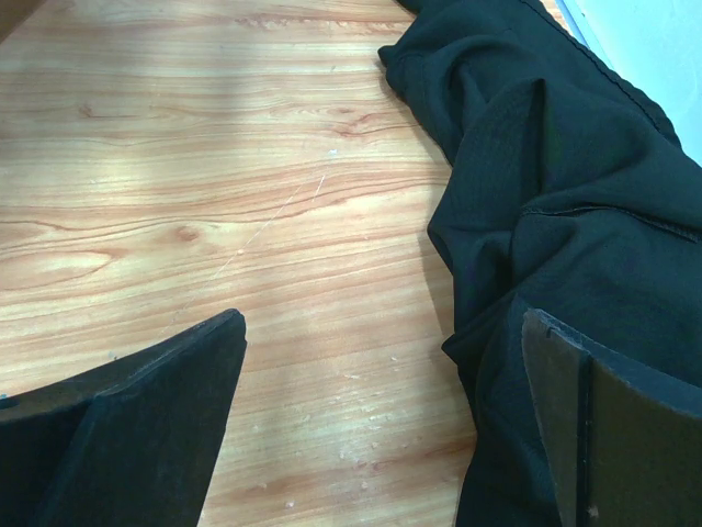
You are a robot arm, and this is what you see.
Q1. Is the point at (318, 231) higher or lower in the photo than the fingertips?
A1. higher

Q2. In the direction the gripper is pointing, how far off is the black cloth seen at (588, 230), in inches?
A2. 1.9 inches

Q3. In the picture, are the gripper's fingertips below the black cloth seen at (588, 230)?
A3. yes

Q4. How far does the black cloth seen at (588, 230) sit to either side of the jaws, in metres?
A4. 0.079 metres right

